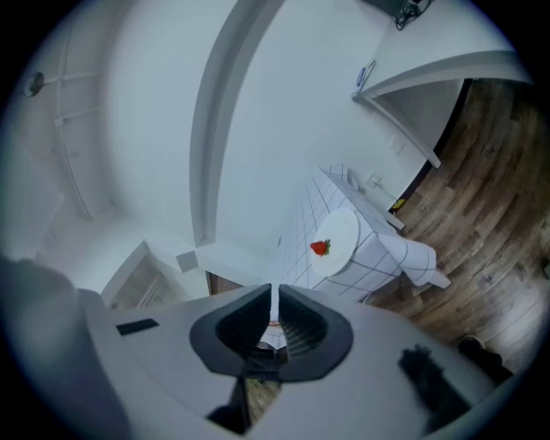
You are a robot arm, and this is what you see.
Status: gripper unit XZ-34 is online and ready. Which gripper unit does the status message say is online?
Unit XZ-34

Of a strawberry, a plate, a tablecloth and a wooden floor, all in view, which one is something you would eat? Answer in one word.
Strawberry

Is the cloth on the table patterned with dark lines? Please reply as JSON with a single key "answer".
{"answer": "yes"}

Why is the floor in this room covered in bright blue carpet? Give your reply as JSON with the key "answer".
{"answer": "The floor isn't bright blue carpet; it is brown and looks like wood planks."}

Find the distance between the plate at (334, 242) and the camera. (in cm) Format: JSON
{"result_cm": 25.6}

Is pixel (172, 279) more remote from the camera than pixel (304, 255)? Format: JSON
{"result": true}

